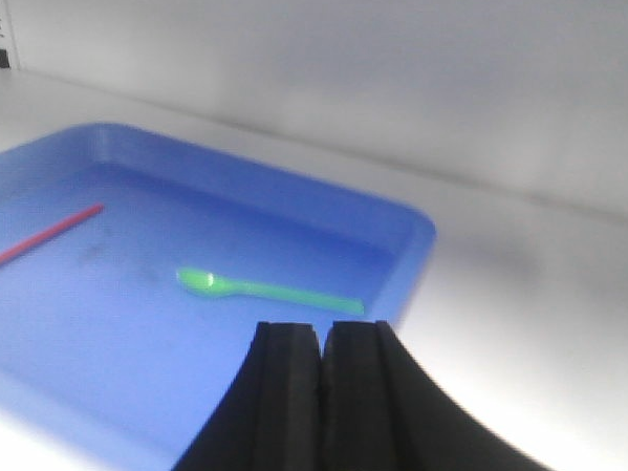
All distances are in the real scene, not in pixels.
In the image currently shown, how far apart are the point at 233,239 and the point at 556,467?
0.242 meters

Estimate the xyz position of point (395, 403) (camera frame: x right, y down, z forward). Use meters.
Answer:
(0.014, 0.028, 0.087)

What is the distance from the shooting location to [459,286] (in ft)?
1.178

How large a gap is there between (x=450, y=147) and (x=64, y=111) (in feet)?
1.353

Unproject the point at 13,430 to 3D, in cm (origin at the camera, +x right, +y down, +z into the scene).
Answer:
(-13.5, 8.7, 23.8)

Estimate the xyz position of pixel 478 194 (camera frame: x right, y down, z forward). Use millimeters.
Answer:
(156, -39, 490)

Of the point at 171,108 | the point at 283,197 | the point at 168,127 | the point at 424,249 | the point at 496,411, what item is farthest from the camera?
the point at 171,108

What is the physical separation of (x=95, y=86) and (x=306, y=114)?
28.2 cm

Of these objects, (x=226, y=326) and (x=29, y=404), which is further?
(x=226, y=326)

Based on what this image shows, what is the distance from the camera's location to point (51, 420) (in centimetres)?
21.5

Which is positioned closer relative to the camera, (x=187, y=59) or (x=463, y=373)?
(x=463, y=373)

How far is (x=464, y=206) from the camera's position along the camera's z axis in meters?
0.466

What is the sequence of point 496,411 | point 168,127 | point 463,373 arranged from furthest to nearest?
point 168,127 → point 463,373 → point 496,411

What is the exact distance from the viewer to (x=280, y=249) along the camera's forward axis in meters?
0.374

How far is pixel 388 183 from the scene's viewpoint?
494 mm

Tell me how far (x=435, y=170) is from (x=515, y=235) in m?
0.118

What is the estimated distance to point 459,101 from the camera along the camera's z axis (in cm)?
47.5

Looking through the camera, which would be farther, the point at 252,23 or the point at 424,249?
the point at 252,23

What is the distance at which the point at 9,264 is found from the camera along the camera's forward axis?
33.2 centimetres

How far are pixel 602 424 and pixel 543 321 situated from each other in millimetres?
78

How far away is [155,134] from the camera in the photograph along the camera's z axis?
1.485ft

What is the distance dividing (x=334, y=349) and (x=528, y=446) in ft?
0.641

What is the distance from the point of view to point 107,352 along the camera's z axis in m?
0.278
